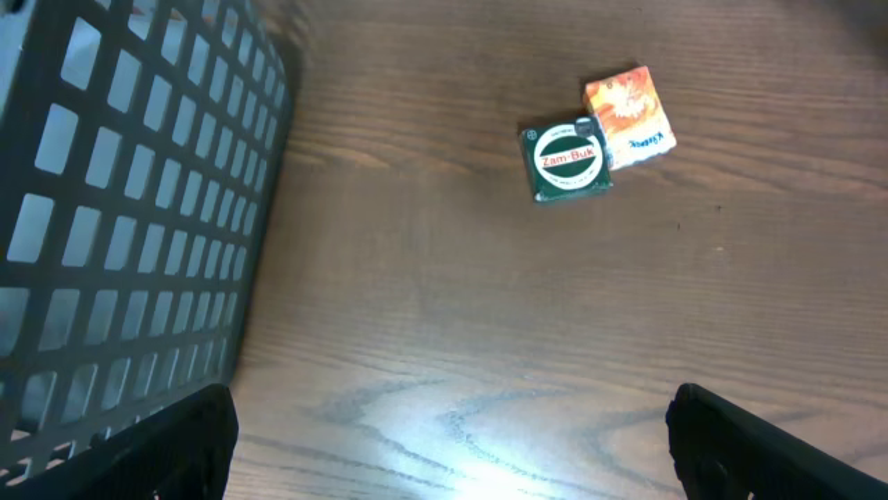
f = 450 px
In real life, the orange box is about 7.4 cm long.
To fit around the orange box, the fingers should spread 5.0 cm.
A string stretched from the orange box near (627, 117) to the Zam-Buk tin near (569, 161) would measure 6.0 cm.
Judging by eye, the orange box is 37.1 cm from the camera.
